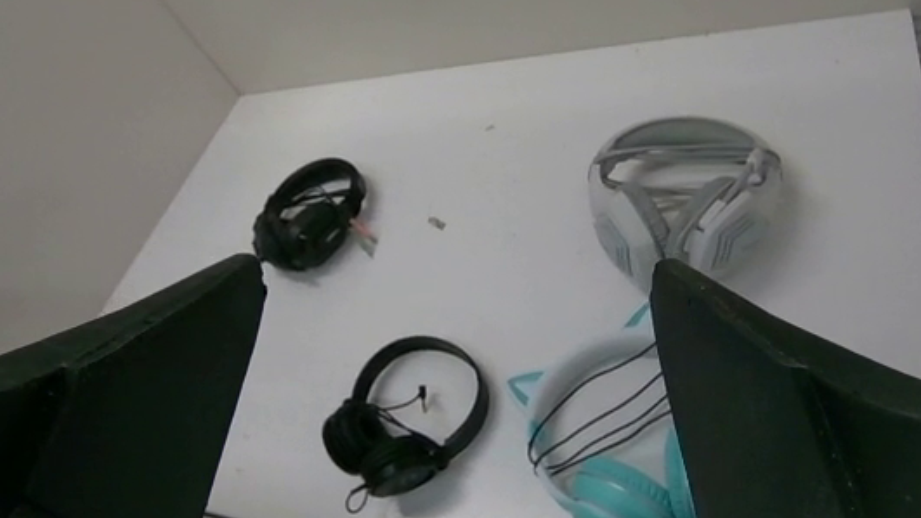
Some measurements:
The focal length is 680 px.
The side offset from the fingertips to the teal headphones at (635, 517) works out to 12 cm to the right.
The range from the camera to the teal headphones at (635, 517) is 51 cm.
